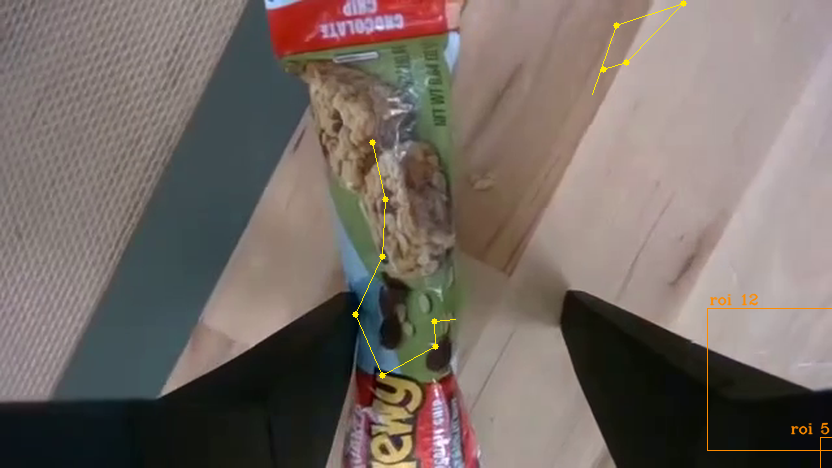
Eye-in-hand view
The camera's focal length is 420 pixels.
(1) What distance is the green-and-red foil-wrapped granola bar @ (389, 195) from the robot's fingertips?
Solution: about 4 cm
